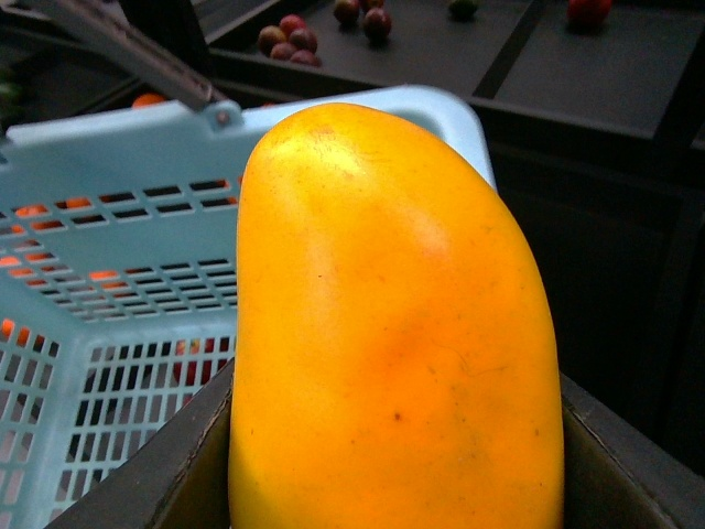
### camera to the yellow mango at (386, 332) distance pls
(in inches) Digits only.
2.6

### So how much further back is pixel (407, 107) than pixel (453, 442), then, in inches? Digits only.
6.3

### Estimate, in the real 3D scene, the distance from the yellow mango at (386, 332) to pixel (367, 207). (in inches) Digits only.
0.8

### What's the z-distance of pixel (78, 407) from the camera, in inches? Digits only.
14.4

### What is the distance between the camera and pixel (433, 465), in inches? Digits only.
2.5

